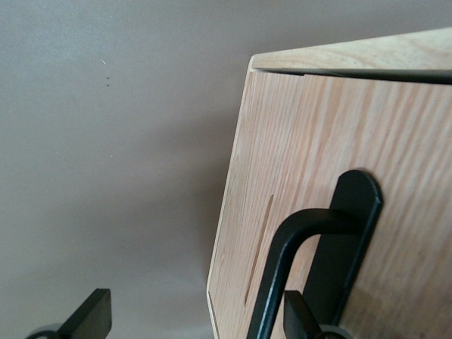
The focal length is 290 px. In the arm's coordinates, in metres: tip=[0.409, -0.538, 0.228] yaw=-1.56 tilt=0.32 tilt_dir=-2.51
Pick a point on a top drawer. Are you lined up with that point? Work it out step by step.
Top drawer: pixel (397, 151)
Going straight down, the gripper lands at: (172, 156)
Gap right in the picture ≈ 0.075 m
Gap up in the picture ≈ 0.081 m
Picture right, in the arm's axes = (cos(yaw), sin(yaw)) = (cos(-1.56), sin(-1.56)) = (0.011, -1.000)
Picture up, in the arm's axes = (-sin(yaw), cos(yaw)) = (1.000, 0.011)
Move = gap right × picture right + gap up × picture up = 0.075 × (0.011, -1.000) + 0.081 × (1.000, 0.011) = (0.082, -0.074) m
Goal = tip + move = (0.409, -0.538) + (0.082, -0.074) = (0.491, -0.612) m
Distance to move = √(0.082² + (-0.074)²) = 0.110 m
Lined up (within 0.02 m)? 0.110 ≥ 0.02, so no
